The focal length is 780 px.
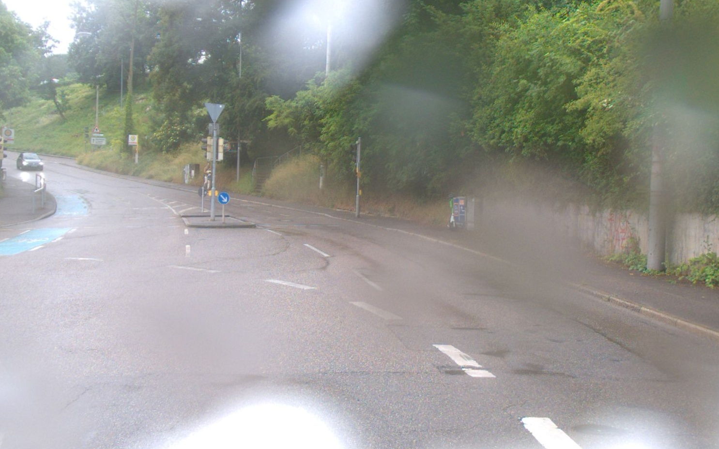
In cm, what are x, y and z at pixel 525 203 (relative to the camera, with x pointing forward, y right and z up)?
(2329, 493, 59)

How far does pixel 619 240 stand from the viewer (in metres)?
17.7

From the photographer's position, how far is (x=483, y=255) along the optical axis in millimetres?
19317

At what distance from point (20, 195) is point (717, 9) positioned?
37.7 m

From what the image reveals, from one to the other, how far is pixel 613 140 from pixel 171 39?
4211 centimetres

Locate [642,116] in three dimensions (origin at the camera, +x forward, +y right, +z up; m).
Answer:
(15.64, 5.65, 2.06)

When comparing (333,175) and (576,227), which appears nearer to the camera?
(576,227)

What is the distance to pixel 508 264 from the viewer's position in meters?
17.2

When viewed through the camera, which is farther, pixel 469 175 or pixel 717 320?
pixel 469 175

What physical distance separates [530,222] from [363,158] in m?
14.4

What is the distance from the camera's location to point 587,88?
57.1ft

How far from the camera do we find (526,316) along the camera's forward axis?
10508 millimetres

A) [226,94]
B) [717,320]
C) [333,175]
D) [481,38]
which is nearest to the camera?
[717,320]

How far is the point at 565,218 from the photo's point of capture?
821 inches

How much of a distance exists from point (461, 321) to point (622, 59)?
9.07m

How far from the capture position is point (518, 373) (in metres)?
7.26

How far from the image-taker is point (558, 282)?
14449mm

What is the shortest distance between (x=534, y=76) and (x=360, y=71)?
16.0 meters

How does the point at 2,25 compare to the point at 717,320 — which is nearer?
the point at 717,320

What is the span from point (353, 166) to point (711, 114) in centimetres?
2565

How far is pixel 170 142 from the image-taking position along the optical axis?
220 feet

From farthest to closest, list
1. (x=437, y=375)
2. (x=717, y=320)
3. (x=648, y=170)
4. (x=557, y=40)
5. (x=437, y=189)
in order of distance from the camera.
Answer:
1. (x=437, y=189)
2. (x=557, y=40)
3. (x=648, y=170)
4. (x=717, y=320)
5. (x=437, y=375)

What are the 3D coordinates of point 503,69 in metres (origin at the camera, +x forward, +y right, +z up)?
(20.53, 3.78, 3.89)
